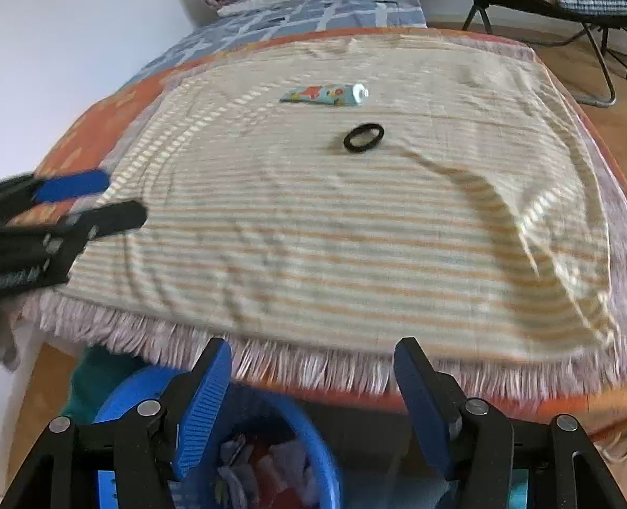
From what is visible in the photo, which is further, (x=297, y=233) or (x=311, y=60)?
(x=311, y=60)

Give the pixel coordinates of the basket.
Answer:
[319,505]

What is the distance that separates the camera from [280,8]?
37.11 inches

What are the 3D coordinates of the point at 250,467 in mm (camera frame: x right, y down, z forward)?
(-85, 285, 363)

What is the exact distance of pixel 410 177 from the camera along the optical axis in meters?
0.243

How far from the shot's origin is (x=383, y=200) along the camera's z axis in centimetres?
23.5

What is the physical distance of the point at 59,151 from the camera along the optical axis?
2.002 ft

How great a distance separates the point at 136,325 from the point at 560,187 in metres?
0.362

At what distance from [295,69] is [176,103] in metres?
0.192

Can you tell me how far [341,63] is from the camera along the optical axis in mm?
394

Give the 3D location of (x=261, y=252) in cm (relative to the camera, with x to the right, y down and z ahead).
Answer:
(-3.7, -0.1, 23.4)

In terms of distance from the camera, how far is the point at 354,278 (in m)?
0.206

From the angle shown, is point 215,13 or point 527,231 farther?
point 215,13

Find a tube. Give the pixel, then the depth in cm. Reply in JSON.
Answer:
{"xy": [325, 94], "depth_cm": 32.9}

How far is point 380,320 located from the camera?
0.612 ft

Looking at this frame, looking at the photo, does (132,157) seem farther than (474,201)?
Yes

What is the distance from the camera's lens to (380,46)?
0.407 m

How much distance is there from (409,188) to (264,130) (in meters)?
0.174

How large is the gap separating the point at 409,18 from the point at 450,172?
593mm
